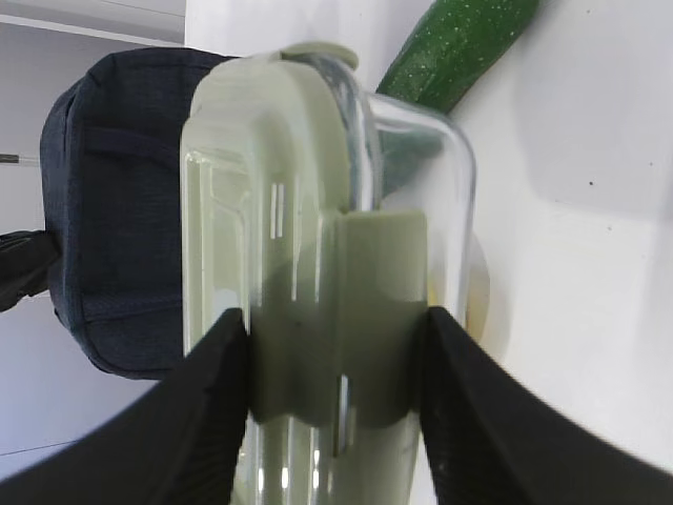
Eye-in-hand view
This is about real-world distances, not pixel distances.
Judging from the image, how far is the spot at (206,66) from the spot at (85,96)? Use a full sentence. A straight line from the spot at (206,66) to the spot at (85,96) would be 0.088 m long.
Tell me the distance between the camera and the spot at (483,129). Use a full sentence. From the lens, the spot at (483,129) is about 0.275 m away.
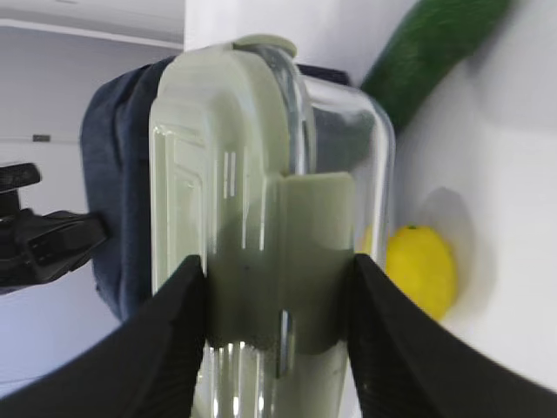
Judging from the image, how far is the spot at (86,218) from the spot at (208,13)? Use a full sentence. A straight line from the spot at (86,218) to the spot at (208,13) would be 0.451 m long.
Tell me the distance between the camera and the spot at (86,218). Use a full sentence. From the lens, the spot at (86,218) is about 0.369 m away.
